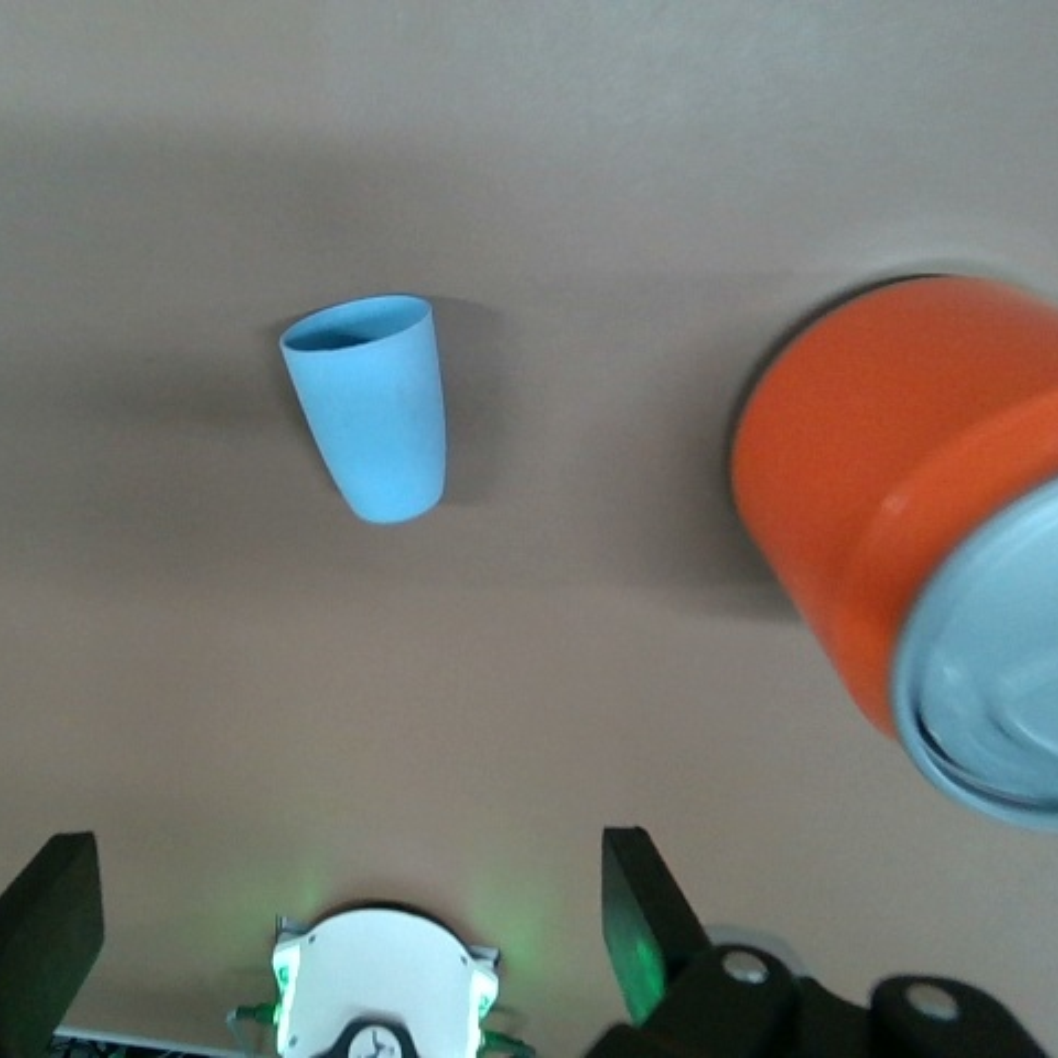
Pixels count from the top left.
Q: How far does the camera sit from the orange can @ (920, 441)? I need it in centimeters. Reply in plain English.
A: Looking through the camera, the orange can @ (920, 441) is about 32 centimeters away.
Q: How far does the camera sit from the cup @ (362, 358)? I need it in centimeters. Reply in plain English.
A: Looking through the camera, the cup @ (362, 358) is about 40 centimeters away.
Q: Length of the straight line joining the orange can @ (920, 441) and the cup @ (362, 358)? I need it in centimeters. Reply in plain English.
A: The actual distance between the orange can @ (920, 441) and the cup @ (362, 358) is close to 24 centimeters.
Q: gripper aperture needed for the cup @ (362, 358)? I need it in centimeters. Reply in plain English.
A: From the image, the width of the cup @ (362, 358) is estimated at 7 centimeters.
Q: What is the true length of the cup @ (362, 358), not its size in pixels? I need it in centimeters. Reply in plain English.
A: The maximum extent of the cup @ (362, 358) is roughly 12 centimeters.
